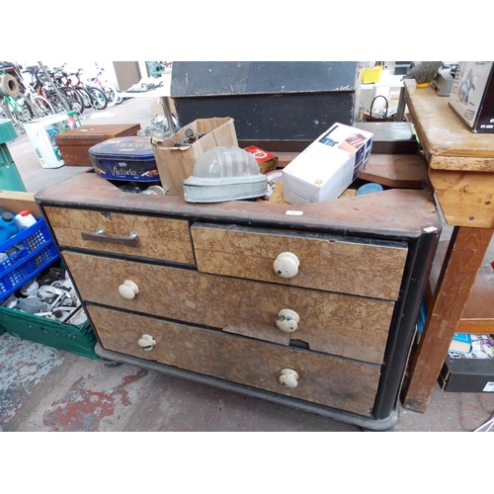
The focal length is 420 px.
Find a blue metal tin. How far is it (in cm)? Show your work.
Position in the image: (124, 159)
Edges: (89, 154), (155, 163)
Span in the image = sqrt((155 - 89)^2 + (163 - 154)^2) = 67 px
Real span ≈ 22.1 cm
Depth = focal length * real span / span in the image = 420 * 22.1 / 67 = 138.5 cm
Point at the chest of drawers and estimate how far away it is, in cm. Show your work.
Position in the image: (255, 290)
Edges: (62, 255), (415, 320)
Span in the image = sqrt((415 - 62)^2 + (320 - 255)^2) = 359 px
Real span ≈ 109.0 cm
Depth = focal length * real span / span in the image = 420 * 109.0 / 359 = 127.5 cm
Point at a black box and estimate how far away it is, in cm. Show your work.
Position in the image: (270, 99)
Edges: (171, 93), (357, 103)
Span in the image = sqrt((357 - 171)^2 + (103 - 93)^2) = 186 px
Real span ≈ 68.0 cm
Depth = focal length * real span / span in the image = 420 * 68.0 / 186 = 153.5 cm
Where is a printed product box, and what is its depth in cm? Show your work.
Position in the image: (327, 165)
Edges: (285, 200), (371, 132)
Span in the image = sqrt((371 - 285)^2 + (200 - 132)^2) = 110 px
Real span ≈ 31.5 cm
Depth = focal length * real span / span in the image = 420 * 31.5 / 110 = 120.3 cm
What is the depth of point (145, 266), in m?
1.357
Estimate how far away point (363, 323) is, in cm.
118.8
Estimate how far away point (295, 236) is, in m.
1.102
